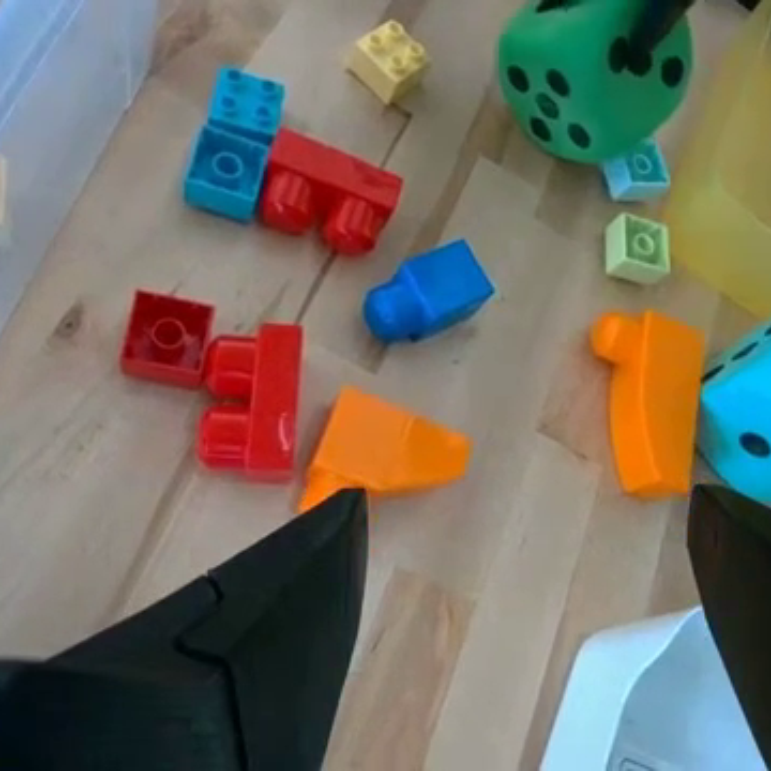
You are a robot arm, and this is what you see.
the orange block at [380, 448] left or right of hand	left
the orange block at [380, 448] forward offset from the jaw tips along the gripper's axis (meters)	0.17
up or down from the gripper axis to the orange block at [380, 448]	down
